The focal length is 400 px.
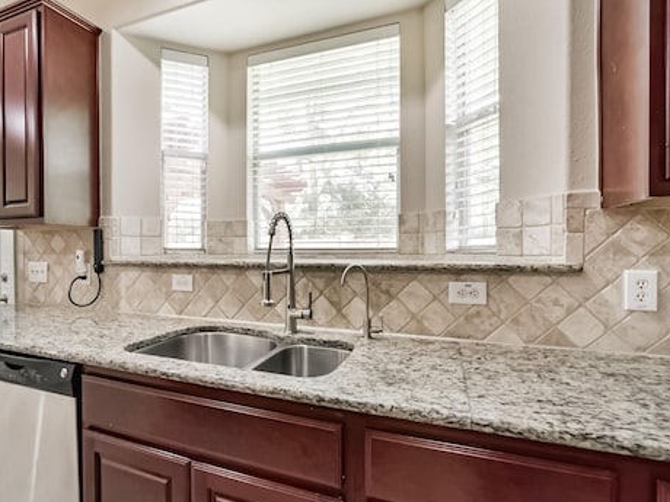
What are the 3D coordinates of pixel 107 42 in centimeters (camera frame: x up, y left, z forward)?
(113, 124, 203)

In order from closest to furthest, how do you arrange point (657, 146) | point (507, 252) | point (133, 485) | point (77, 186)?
point (657, 146), point (133, 485), point (507, 252), point (77, 186)

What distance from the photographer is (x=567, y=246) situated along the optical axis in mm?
1399

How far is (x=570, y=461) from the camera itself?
87cm

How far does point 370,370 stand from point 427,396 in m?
0.23

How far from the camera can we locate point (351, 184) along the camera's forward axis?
2128 mm

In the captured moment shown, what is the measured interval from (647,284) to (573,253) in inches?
8.2

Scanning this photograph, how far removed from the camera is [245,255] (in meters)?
2.27

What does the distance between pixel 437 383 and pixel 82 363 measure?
3.74 feet

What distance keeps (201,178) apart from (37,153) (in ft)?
2.73

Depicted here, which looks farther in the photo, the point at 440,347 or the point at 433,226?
the point at 433,226

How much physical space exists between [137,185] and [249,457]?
1.62m

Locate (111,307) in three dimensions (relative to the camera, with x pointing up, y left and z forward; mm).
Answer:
(-305, 1206, 2054)

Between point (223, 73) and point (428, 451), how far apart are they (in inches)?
88.2

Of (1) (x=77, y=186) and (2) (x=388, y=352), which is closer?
(2) (x=388, y=352)

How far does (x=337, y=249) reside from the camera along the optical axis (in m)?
2.14

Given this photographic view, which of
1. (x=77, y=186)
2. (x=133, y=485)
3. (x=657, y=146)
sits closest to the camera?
(x=657, y=146)

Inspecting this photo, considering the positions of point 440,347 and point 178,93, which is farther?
point 178,93

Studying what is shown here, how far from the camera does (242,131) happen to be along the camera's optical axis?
2.32 metres

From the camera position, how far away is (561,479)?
2.85 ft

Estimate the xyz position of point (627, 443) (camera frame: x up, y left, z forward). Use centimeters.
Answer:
(-35, -53, 82)

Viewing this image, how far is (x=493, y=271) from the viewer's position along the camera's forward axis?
1.45 metres

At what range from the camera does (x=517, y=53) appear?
150 cm
